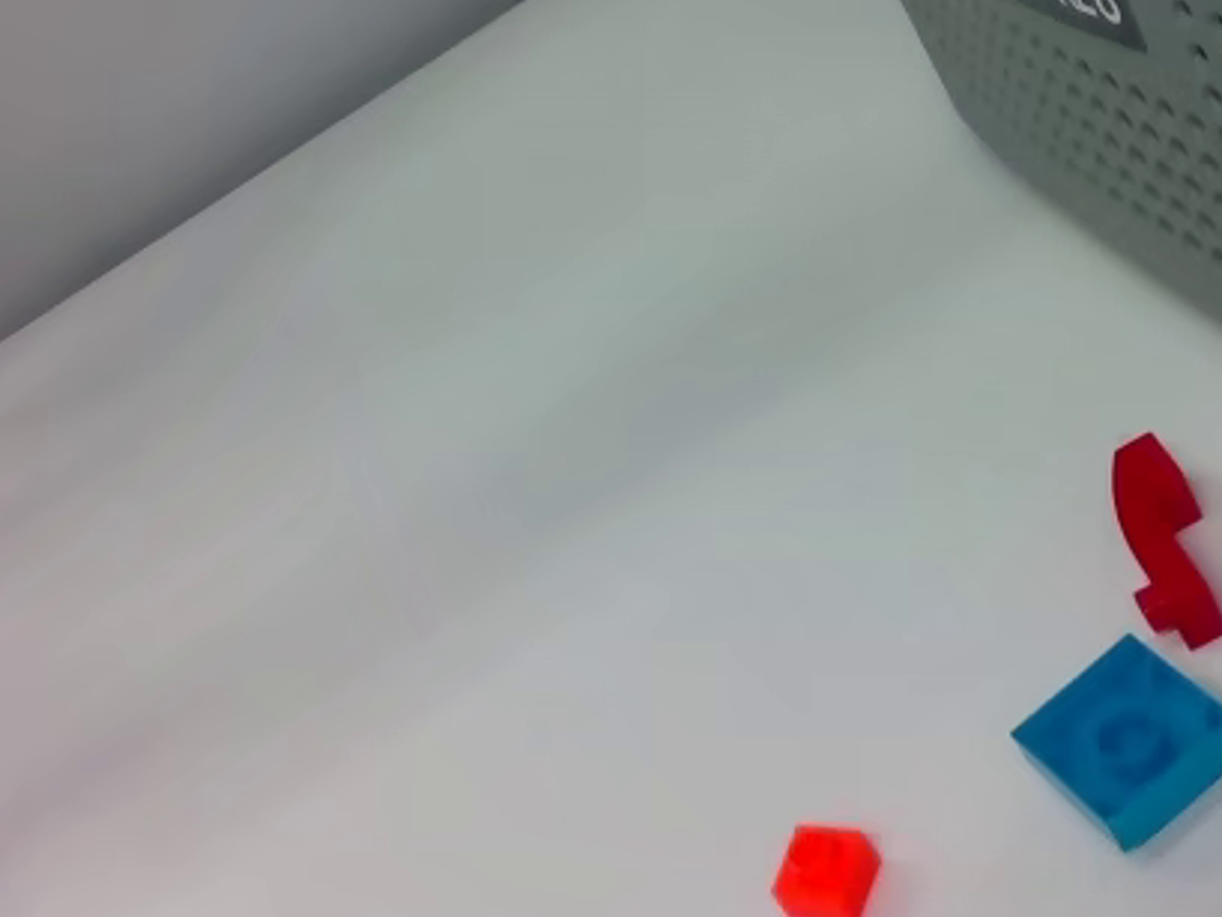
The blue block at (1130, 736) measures 3.1 centimeters across.
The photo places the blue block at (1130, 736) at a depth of 34.6 centimeters.
